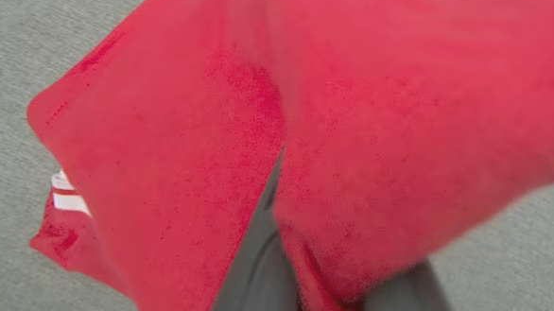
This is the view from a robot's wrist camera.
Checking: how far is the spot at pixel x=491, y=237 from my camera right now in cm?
26
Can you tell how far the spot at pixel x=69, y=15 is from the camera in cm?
26
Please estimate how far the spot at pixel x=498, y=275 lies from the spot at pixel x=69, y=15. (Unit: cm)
28
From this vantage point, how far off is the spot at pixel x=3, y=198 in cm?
25
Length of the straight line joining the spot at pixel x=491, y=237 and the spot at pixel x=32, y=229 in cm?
25
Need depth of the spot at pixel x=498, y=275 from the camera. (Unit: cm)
26
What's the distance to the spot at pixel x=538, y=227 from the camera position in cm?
27
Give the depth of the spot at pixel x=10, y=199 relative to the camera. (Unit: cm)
25
